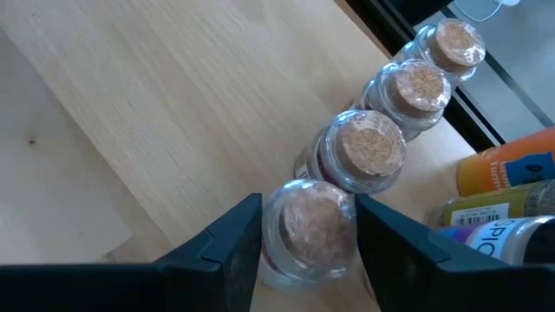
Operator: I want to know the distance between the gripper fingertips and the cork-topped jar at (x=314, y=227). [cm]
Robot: 1.7 cm
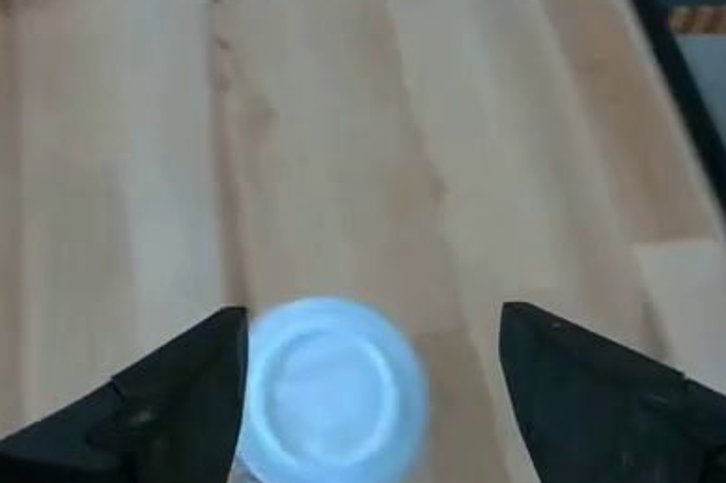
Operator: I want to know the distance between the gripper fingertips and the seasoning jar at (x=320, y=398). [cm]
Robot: 2.9 cm
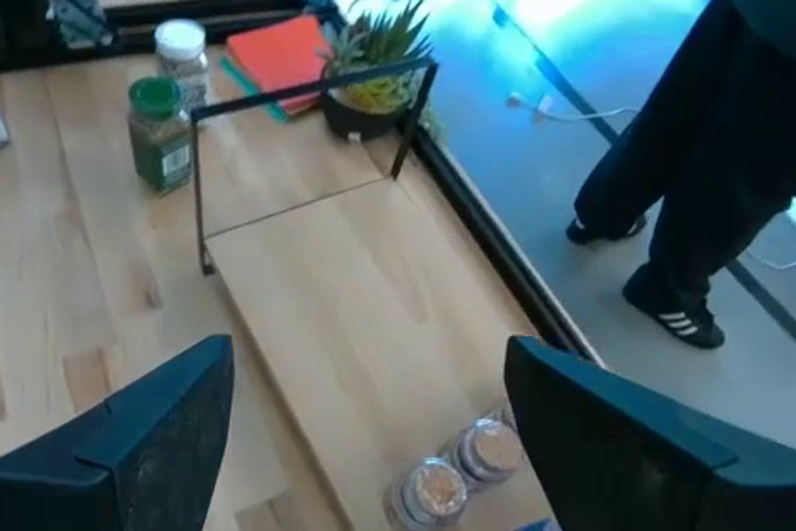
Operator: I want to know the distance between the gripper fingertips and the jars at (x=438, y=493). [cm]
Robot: 24.5 cm
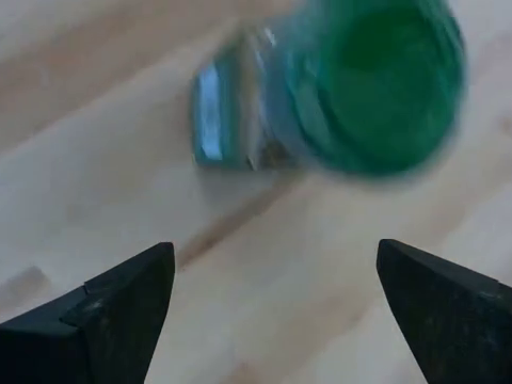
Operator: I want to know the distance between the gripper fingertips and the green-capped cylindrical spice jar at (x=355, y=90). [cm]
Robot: 5.9 cm
